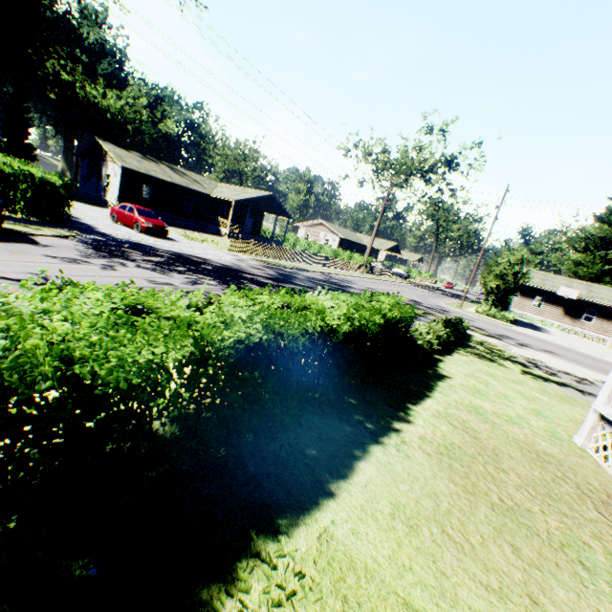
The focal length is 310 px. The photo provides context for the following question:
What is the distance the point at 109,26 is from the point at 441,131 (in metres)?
74.8

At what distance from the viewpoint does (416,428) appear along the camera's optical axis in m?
5.53

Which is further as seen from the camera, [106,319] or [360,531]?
[360,531]

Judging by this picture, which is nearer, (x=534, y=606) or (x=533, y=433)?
(x=534, y=606)

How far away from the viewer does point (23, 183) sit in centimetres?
1349

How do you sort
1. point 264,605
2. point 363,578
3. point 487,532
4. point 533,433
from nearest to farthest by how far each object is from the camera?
point 264,605
point 363,578
point 487,532
point 533,433

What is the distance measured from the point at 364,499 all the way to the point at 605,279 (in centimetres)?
5735

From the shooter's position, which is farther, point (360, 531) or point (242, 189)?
point (242, 189)

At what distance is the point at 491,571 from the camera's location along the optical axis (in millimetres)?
3148

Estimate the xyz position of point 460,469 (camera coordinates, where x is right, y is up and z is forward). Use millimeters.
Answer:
(2378, -2510, 4711)

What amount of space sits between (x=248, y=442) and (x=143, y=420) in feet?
5.98

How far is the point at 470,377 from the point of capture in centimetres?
946

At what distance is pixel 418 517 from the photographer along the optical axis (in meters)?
3.57

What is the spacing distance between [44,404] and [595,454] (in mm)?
9219

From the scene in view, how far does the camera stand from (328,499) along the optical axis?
3469 millimetres

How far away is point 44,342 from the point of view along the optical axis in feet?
6.15

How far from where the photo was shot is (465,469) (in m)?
4.75

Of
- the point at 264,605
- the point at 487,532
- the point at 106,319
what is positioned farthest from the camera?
the point at 487,532

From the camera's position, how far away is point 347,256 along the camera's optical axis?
44.9 meters

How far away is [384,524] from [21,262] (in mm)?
10676

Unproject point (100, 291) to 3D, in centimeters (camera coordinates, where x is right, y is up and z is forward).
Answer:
(-185, 13, 276)

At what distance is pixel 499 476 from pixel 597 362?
2218cm

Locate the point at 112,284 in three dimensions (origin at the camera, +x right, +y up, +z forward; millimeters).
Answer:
(-5512, 612, 8711)
